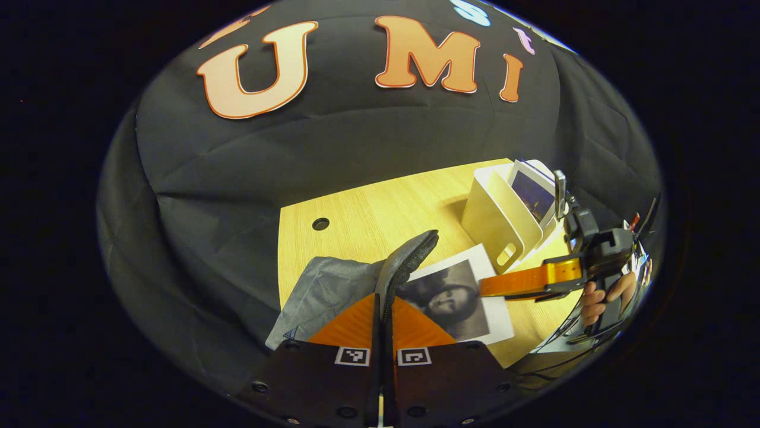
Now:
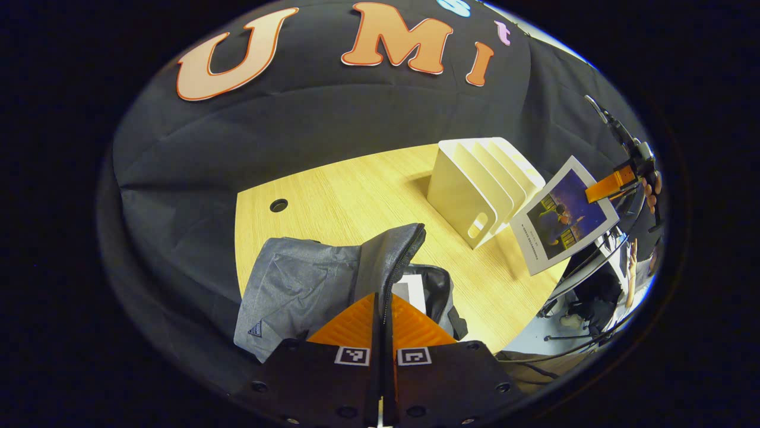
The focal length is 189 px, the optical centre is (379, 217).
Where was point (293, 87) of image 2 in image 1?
[331, 110]
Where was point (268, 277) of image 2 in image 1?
[311, 291]
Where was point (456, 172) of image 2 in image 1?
[489, 201]
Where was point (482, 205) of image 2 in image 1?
[511, 235]
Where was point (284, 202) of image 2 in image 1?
[325, 221]
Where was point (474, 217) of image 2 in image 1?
[504, 245]
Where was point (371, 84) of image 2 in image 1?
[408, 107]
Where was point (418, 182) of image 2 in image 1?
[454, 207]
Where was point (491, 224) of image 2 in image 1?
[520, 252]
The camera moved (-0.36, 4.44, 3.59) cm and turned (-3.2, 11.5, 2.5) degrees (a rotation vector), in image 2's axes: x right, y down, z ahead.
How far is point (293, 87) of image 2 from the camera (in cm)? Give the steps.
Match in image 1: (331, 110)
Lens distortion: too large to triangulate
Estimated depth ≈ 37.5 cm
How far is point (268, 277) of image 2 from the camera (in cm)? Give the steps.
Match in image 1: (311, 291)
Lens distortion: too large to triangulate
Estimated depth ≈ 34.6 cm
